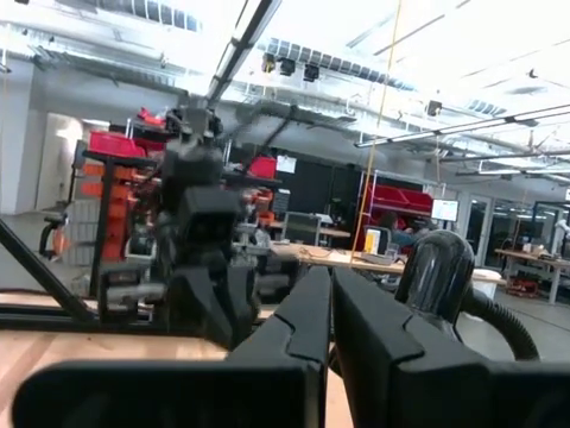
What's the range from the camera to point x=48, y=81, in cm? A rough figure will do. Around 463 centimeters
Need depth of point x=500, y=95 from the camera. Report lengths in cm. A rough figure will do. Around 466 centimeters
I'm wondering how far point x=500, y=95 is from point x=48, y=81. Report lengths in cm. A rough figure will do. Around 550 centimeters
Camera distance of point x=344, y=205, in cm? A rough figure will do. Around 475 centimeters
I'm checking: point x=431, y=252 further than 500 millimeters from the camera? No
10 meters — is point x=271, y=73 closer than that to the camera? Yes
